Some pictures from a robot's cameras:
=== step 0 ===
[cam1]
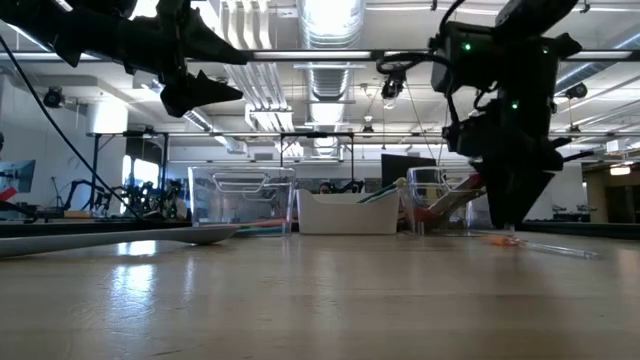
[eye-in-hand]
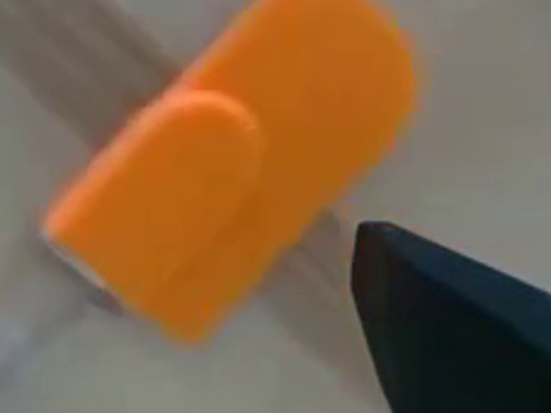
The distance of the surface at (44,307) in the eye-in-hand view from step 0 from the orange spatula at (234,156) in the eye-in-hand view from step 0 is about 4.0 centimeters.
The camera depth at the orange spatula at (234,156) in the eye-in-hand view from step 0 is 12.4 centimeters.
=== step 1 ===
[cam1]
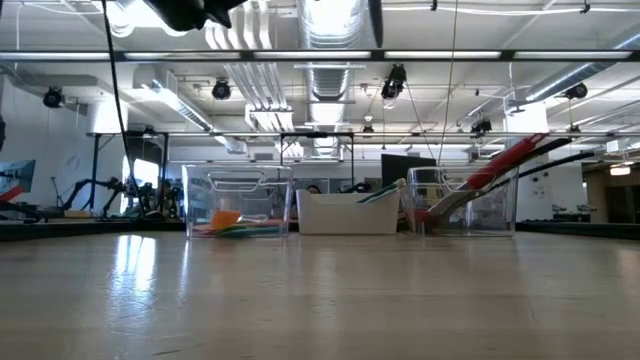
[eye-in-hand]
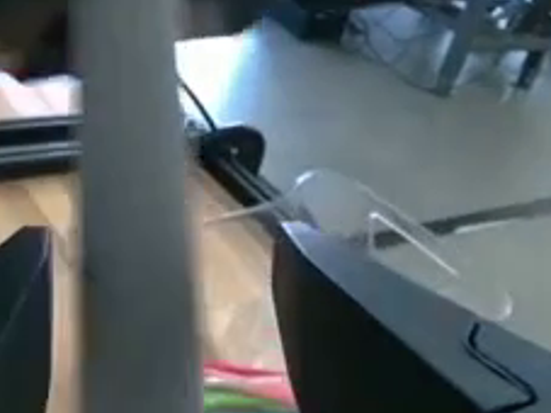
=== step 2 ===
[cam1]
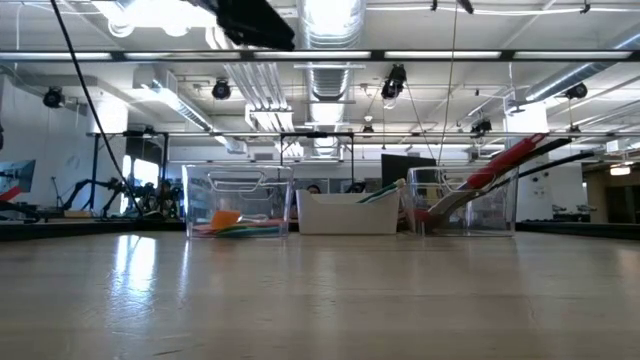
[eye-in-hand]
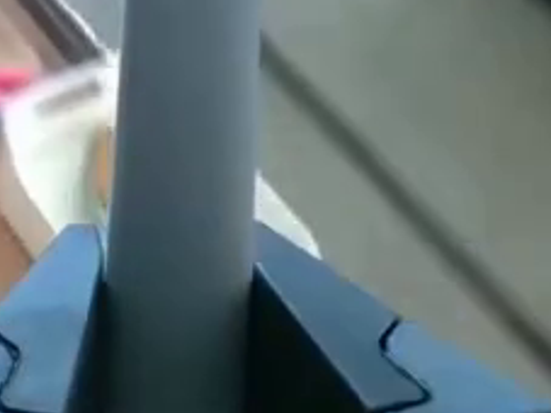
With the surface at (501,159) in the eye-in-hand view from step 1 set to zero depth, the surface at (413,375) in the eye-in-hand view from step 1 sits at -310.4 centimeters.
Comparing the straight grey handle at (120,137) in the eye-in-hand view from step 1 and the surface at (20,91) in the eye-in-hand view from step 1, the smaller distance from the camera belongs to the straight grey handle at (120,137) in the eye-in-hand view from step 1.
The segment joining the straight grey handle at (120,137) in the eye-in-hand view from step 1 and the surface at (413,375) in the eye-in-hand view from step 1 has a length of 4.4 centimeters.
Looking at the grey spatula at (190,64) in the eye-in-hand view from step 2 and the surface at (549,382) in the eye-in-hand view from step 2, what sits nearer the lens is the grey spatula at (190,64) in the eye-in-hand view from step 2.
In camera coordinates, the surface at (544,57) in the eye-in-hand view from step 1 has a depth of 398.5 centimeters.
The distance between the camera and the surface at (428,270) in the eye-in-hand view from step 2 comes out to 192.9 centimeters.
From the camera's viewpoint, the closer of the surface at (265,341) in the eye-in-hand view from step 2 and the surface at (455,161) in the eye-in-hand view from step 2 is the surface at (265,341) in the eye-in-hand view from step 2.
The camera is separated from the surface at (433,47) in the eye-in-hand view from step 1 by 370.7 centimeters.
